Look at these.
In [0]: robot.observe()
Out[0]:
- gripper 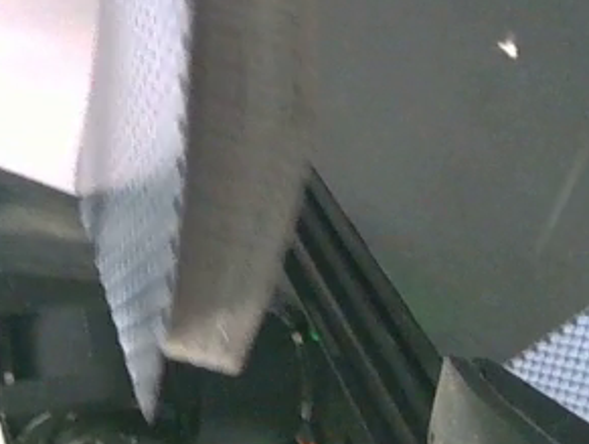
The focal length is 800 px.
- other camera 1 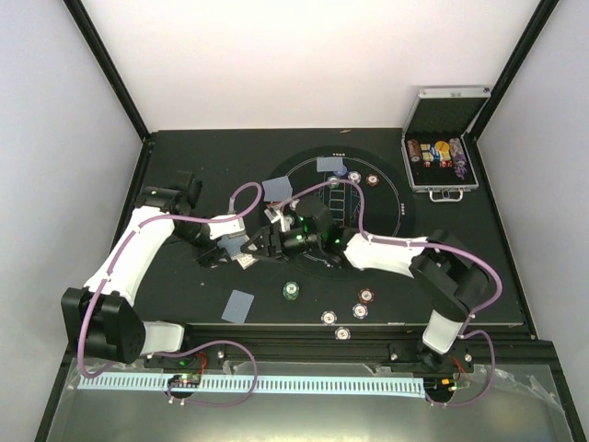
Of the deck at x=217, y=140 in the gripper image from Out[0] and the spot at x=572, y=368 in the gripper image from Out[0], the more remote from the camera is the spot at x=572, y=368 in the gripper image from Out[0].
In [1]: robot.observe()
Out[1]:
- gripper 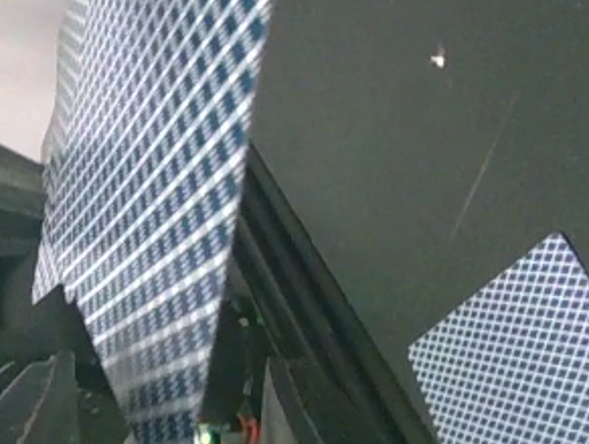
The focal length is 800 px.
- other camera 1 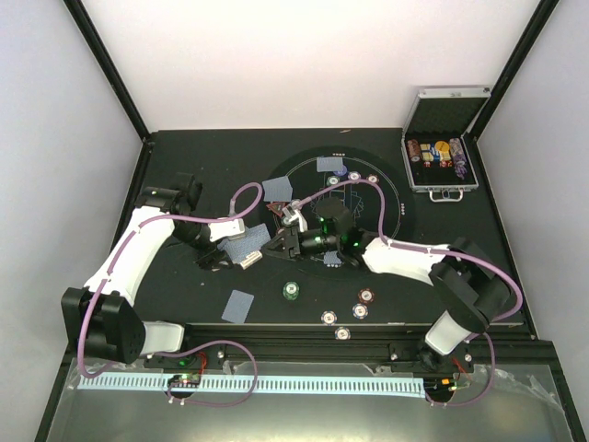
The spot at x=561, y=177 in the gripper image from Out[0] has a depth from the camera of 0.271 meters.
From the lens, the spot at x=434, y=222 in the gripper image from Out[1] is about 0.325 meters away.
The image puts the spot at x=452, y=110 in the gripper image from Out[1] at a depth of 0.320 meters.
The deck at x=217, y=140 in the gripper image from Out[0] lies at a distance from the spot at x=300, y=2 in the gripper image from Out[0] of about 0.019 meters.
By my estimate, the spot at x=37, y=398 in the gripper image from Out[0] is 0.295 meters from the camera.
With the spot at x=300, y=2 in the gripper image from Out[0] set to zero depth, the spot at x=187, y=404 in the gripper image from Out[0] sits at 0.248 meters.
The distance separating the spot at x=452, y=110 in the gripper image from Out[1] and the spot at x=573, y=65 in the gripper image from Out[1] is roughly 0.056 meters.
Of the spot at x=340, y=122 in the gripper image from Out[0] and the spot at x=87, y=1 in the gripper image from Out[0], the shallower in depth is the spot at x=340, y=122 in the gripper image from Out[0].
